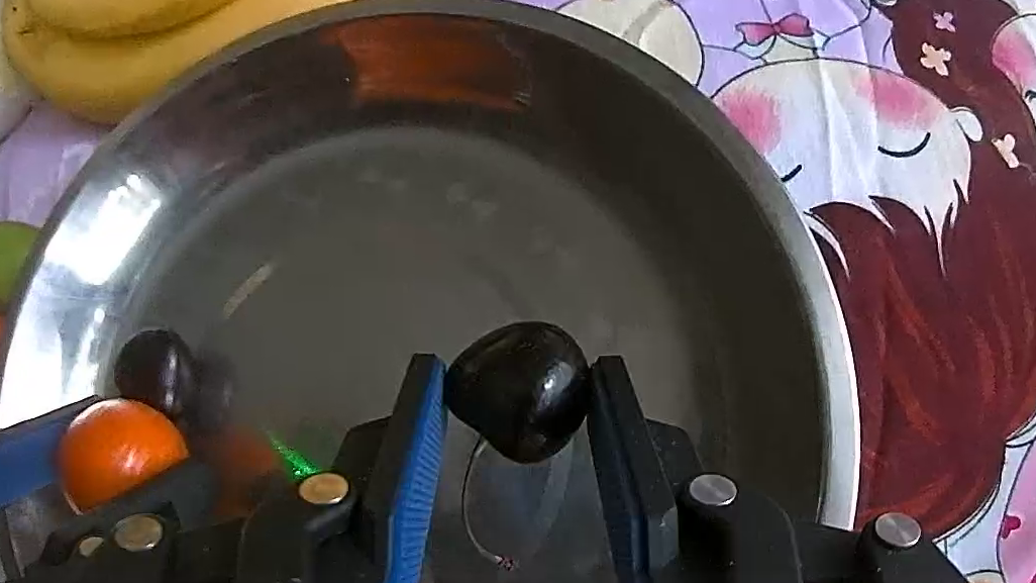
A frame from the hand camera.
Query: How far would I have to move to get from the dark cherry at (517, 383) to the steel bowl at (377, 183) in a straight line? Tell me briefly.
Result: The distance is about 93 mm.
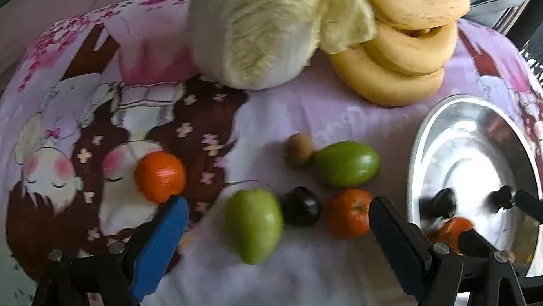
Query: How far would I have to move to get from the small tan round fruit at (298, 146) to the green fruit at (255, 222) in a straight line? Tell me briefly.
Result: The distance is about 66 mm.
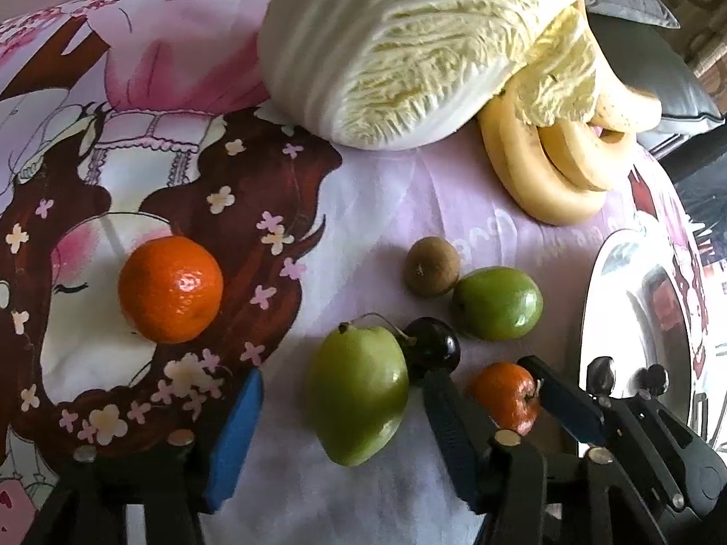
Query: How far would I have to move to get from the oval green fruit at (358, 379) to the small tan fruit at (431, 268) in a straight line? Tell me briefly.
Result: The distance is about 61 mm.
